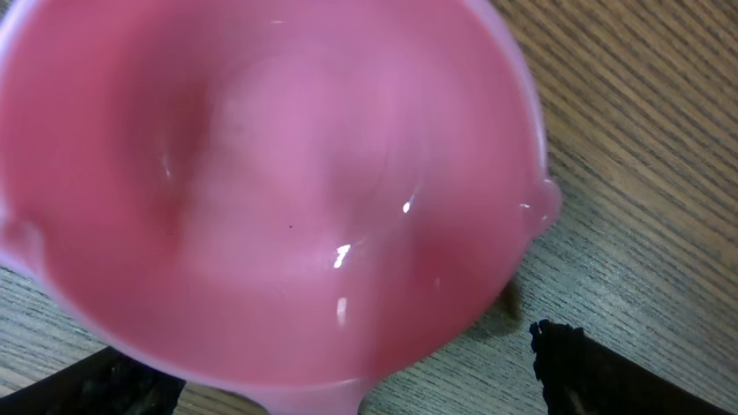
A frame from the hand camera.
How far away does the pink scoop sit from the point where this was shot? No need to be exact.

About 8 centimetres.

Shift the hand to face the pink scoop: how much over and up or down? No need to be exact.

2 centimetres left; 4 centimetres up.

